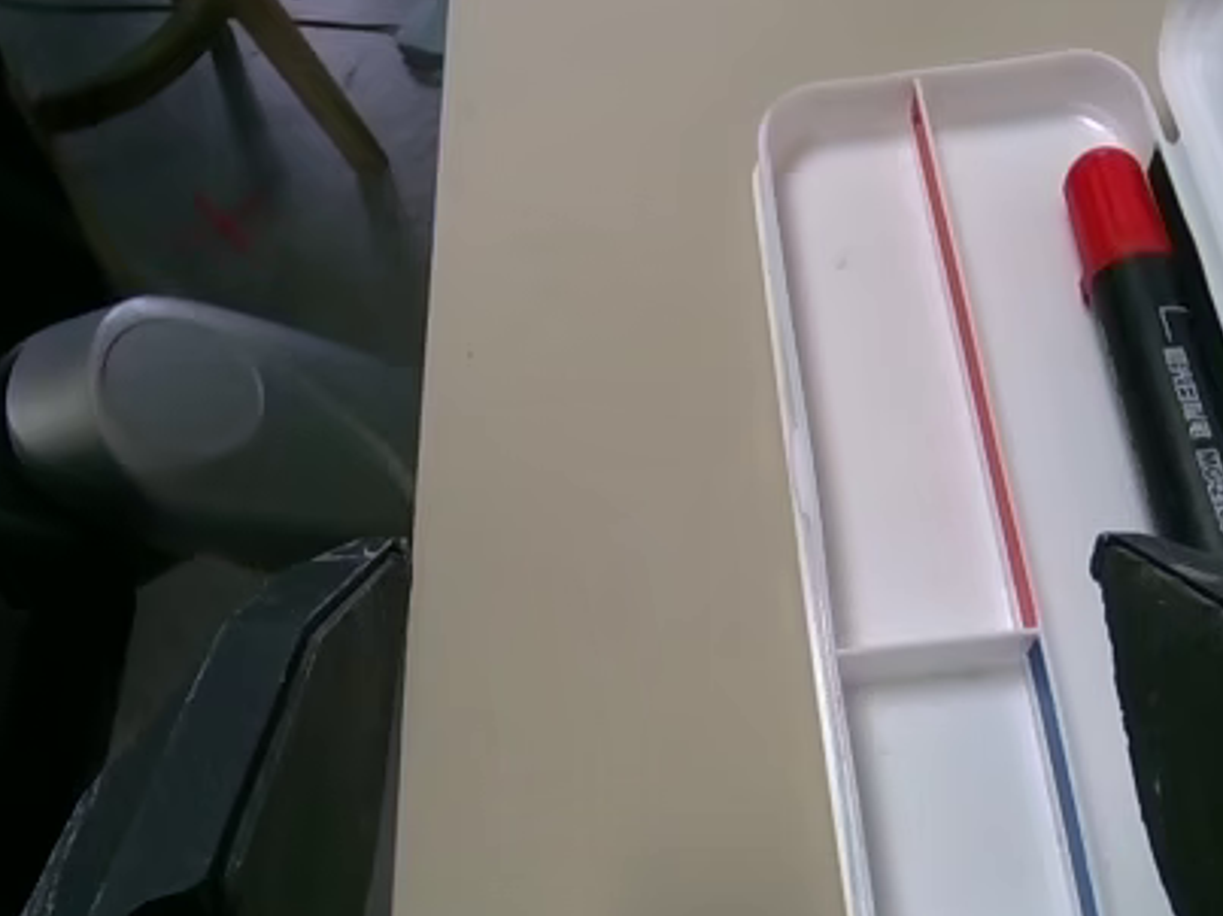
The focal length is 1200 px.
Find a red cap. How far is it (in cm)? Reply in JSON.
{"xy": [1115, 210], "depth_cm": 24.2}
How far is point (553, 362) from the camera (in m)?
0.259
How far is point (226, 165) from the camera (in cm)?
138.9
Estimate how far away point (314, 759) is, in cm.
9.1
